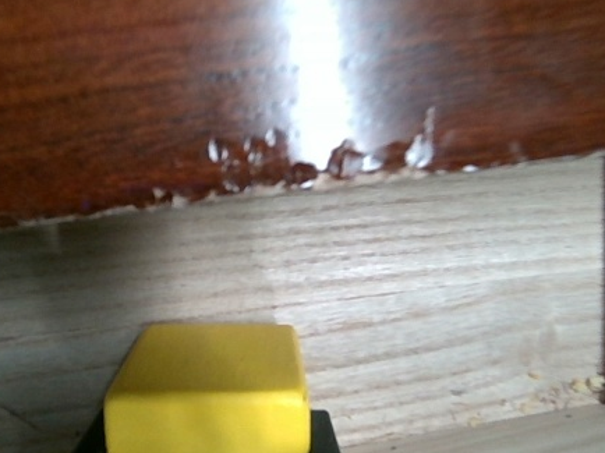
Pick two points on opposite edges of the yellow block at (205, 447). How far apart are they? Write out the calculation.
Real size ≈ 4.8 cm
Edge pixels: (108, 447), (308, 447)
Size in the image = 308 - 108 = 200 px
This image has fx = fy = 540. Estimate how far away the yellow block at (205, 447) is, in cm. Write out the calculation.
Depth = focal length * real size / size in the image = 540 * 4.8 / 200 = 13.0 cm
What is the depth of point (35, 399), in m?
0.180
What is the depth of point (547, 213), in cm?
19.9
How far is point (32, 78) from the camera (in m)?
0.086
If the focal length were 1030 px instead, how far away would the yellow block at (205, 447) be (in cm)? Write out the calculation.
Depth = focal length * real size / size in the image = 1030 * 4.8 / 200 = 24.7 cm
